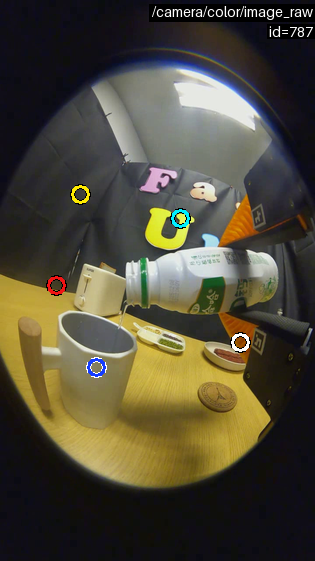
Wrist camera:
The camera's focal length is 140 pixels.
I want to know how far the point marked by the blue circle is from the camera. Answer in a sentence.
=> The point marked by the blue circle sits 70 mm from the camera.
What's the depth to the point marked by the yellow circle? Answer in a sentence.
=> The point marked by the yellow circle lies at roughly 732 mm from the camera.
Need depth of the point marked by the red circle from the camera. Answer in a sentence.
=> The estimated depth of the point marked by the red circle from the camera is 712 mm.
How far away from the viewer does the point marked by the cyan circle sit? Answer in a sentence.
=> The point marked by the cyan circle is at a depth of 925 mm.
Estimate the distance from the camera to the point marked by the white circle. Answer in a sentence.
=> The distance from the camera to the point marked by the white circle is 92 mm.
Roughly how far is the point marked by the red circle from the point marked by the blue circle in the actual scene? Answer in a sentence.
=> The 3D distance between the point marked by the red circle and the point marked by the blue circle comes to 1012 mm.
